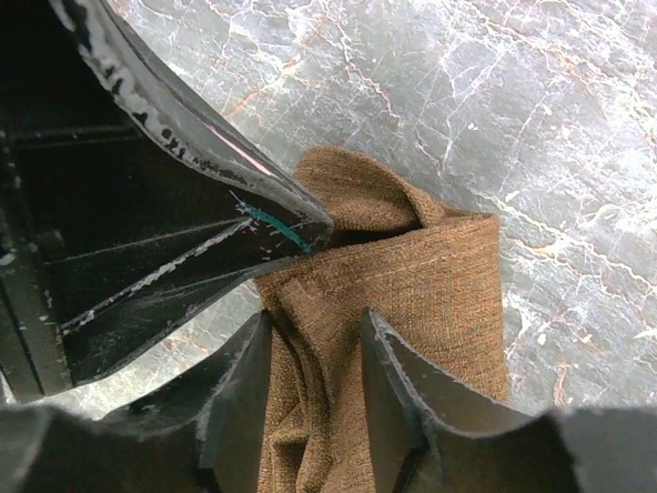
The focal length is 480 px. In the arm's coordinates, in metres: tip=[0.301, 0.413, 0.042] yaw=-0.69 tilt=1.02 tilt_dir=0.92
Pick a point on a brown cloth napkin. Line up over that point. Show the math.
Brown cloth napkin: pixel (418, 271)
Spot straight below the gripper: (315, 322)
Error right in the image ≈ 0.032 m
Error up in the image ≈ 0.016 m
Image right, in the arm's axes = (cos(yaw), sin(yaw)) = (cos(-0.69), sin(-0.69)) = (0.771, -0.637)
Image up, in the arm's axes = (-sin(yaw), cos(yaw)) = (0.637, 0.771)
Move = error right × image right + error up × image up = 0.032 × (0.771, -0.637) + 0.016 × (0.637, 0.771) = (0.035, -0.008) m
Target = tip + move = (0.301, 0.413) + (0.035, -0.008) = (0.336, 0.405) m
Distance to move = √(0.035² + (-0.008)²) = 0.036 m
Lined up already (within 0.02 m)? 0.036 ≥ 0.02, so no
